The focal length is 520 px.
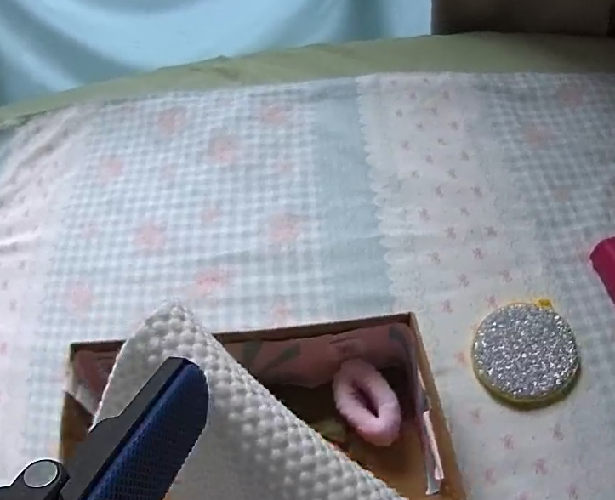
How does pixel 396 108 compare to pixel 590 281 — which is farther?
pixel 396 108

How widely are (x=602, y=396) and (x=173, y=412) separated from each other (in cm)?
47.5

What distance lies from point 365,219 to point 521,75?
1.211 feet

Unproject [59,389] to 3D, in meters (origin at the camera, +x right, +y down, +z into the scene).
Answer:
(-0.287, 0.157, 0.533)

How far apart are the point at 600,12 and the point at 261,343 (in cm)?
80.1

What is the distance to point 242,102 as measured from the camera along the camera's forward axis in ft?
2.502

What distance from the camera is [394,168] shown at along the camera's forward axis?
654 millimetres

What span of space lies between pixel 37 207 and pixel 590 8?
96.3 cm

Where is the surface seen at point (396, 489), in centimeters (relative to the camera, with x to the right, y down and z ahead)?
(7.0, 21.5, 42.9)

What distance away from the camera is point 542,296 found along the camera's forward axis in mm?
522

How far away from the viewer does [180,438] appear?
0.355 feet

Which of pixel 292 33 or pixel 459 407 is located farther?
pixel 292 33

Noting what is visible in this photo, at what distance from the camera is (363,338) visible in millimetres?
449

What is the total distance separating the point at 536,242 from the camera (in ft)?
1.845

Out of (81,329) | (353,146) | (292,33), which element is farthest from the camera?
(292,33)

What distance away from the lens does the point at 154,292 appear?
0.594 m

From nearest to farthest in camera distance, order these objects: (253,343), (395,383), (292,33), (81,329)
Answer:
1. (253,343)
2. (395,383)
3. (81,329)
4. (292,33)

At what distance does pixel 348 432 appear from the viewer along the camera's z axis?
458mm

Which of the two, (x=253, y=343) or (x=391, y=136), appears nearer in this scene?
(x=253, y=343)

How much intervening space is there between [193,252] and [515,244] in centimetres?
37.7

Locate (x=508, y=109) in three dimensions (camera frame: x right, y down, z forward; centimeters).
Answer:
(28.3, -20.3, 69.3)

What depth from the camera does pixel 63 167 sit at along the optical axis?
2.439ft

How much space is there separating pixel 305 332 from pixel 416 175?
0.296 m
